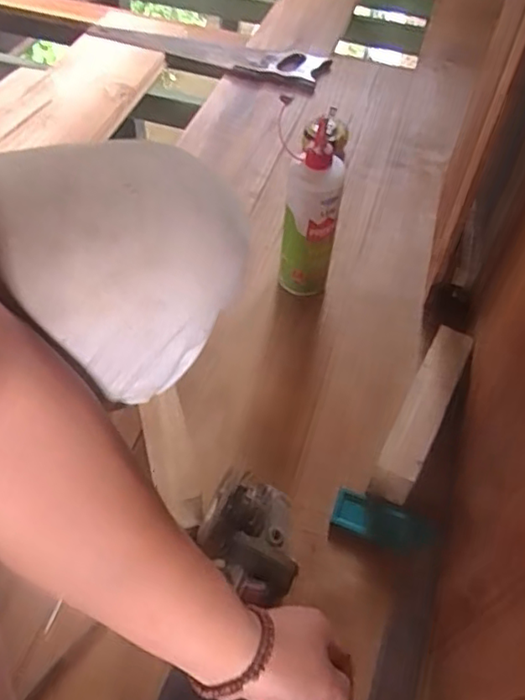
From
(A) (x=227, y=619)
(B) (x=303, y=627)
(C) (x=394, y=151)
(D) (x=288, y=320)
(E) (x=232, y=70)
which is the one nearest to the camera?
(A) (x=227, y=619)

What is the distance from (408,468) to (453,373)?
0.13 meters

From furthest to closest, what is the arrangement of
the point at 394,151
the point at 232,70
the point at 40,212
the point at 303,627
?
the point at 232,70, the point at 394,151, the point at 303,627, the point at 40,212

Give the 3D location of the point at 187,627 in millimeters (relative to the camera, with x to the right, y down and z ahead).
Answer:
(-45, 166, 362)

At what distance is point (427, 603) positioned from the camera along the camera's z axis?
1.803 feet

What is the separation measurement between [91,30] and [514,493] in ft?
3.86

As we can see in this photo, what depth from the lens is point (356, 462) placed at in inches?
25.43

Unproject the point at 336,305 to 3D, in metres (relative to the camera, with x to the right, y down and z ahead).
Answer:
(0.101, -0.061, 0.808)

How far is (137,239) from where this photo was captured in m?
0.30

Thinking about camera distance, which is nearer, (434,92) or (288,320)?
(288,320)

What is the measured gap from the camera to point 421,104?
113.2 centimetres

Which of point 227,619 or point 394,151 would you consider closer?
point 227,619

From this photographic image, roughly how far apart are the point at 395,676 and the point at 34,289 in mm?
434

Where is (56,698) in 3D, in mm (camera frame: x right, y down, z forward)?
(-169, 286, 497)

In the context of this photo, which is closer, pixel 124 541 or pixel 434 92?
pixel 124 541

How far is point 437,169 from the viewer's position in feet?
3.21

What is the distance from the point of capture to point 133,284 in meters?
0.31

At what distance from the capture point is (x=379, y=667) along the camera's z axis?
0.52m

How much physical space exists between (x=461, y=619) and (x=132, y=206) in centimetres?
38.9

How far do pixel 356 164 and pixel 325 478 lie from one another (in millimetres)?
577

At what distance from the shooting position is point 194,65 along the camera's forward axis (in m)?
1.16

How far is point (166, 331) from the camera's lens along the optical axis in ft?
1.08

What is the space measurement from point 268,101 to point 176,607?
932 millimetres
